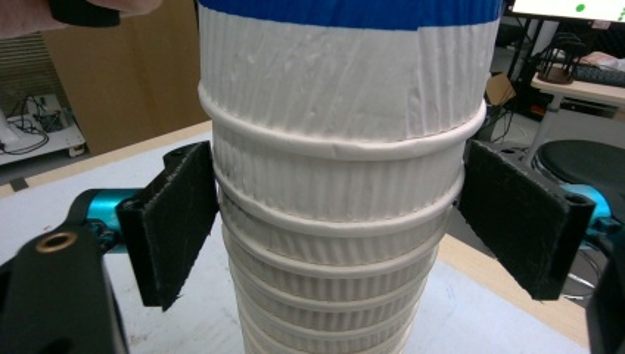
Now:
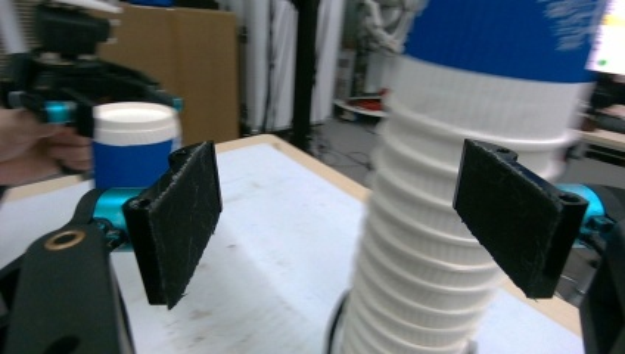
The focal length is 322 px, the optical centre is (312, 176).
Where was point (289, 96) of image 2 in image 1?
hidden
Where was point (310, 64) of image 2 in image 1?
hidden
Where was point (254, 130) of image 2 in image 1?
hidden
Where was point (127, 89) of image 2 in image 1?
out of view
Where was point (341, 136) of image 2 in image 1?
hidden
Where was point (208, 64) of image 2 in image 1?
[168, 37]
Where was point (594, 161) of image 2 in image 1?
[570, 112]
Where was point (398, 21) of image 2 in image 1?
out of view
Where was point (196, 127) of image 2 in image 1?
[165, 107]
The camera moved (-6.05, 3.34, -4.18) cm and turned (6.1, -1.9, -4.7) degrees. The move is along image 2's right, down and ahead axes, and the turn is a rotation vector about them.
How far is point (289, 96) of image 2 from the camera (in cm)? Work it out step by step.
Match in image 1: hidden, so can't triangulate
Depth ~ 172.8 cm
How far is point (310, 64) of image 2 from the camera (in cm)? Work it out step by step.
Match in image 1: hidden, so can't triangulate
Depth ~ 151.2 cm
